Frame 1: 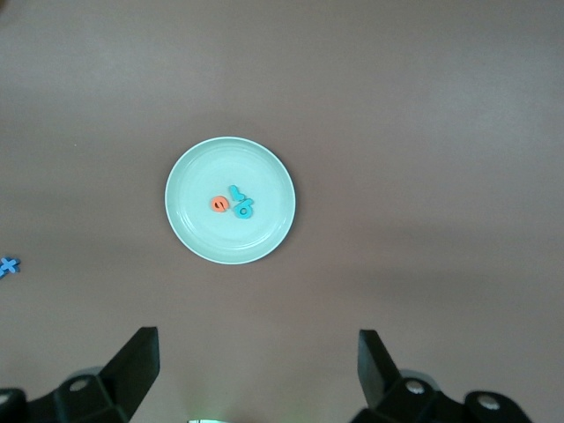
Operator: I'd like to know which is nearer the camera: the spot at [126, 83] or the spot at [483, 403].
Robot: the spot at [483, 403]
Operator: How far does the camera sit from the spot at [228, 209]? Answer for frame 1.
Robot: 54.1 cm
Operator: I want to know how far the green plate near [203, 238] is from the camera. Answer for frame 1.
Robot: 54.7 cm
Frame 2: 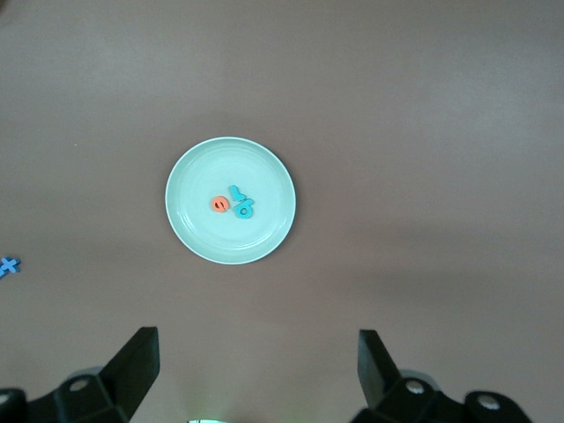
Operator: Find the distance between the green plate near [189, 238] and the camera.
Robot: 54.1 cm
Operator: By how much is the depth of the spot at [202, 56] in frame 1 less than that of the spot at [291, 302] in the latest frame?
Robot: 8.5 cm
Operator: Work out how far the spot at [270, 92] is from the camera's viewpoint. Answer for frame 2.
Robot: 50.6 cm
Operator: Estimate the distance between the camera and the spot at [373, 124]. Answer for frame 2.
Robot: 51.4 cm
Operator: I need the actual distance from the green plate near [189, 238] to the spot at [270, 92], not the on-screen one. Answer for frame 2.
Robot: 25.7 cm
